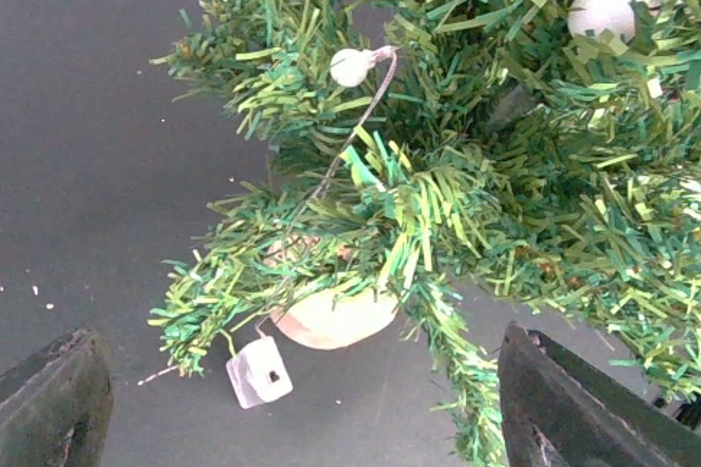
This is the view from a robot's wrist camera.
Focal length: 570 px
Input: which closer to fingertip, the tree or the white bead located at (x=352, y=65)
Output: The tree.
